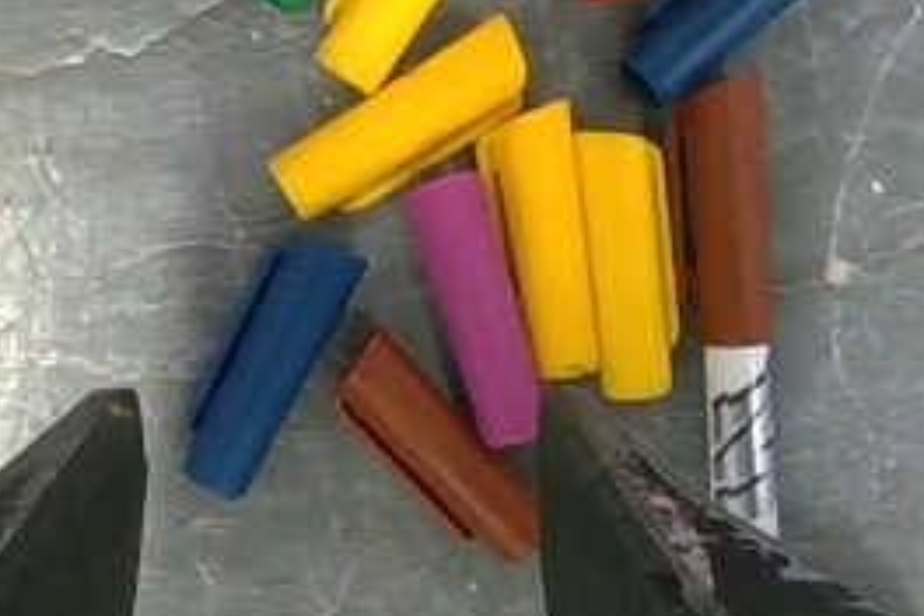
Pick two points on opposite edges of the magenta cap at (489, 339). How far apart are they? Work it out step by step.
Actual size: about 4.1 cm
Endpoints: (439, 181), (521, 441)
Size in pixels = sqrt((521 - 439)^2 + (441 - 181)^2) = 273 px
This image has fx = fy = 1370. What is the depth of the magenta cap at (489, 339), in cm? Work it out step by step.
Distance from the camera = focal length * actual size / size in pixels = 1370 * 4.1 / 273 = 20.6 cm
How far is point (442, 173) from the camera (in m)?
0.214
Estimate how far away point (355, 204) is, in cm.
20.9
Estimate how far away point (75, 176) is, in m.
0.210
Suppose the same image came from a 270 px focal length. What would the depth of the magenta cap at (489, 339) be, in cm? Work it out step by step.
Distance from the camera = focal length * actual size / size in pixels = 270 * 4.1 / 273 = 4.1 cm
